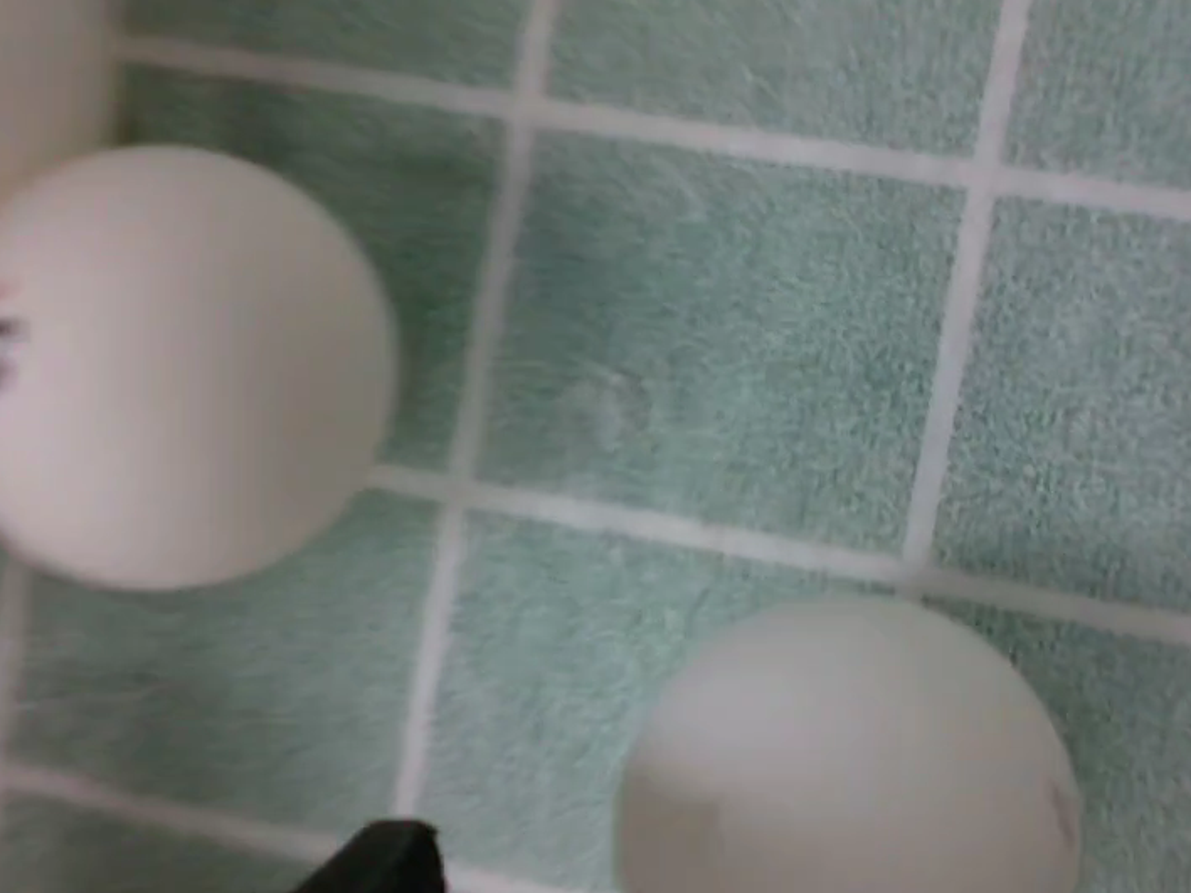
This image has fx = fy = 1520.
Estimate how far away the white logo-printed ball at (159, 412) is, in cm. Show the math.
Real size ~ 3.9 cm
Endpoints: (159, 148), (159, 589)
Size in the image = 589 - 148 = 441 px
Distance from the camera = focal length * real size / size in the image = 1520 * 3.9 / 441 = 13.4 cm
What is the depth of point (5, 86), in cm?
13.9
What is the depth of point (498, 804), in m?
0.160
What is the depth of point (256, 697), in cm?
16.4
